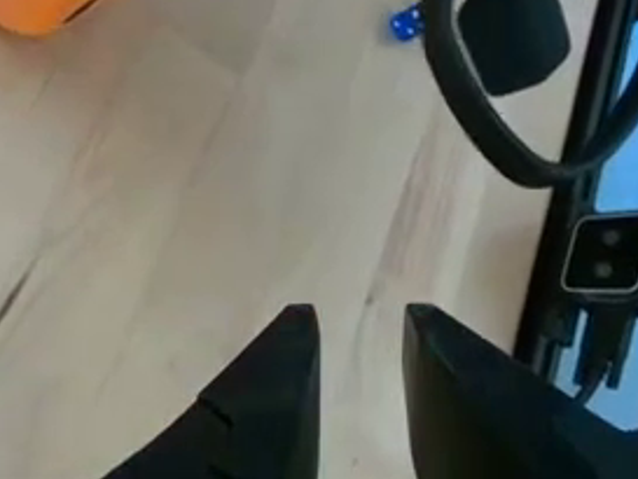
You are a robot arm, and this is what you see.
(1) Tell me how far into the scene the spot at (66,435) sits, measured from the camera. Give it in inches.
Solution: 10.4
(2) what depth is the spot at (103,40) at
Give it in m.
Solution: 0.289
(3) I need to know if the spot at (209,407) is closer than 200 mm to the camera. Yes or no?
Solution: Yes.
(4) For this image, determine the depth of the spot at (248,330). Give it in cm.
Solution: 31.3
